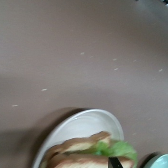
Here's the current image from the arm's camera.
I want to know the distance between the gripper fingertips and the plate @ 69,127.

0.136 m.

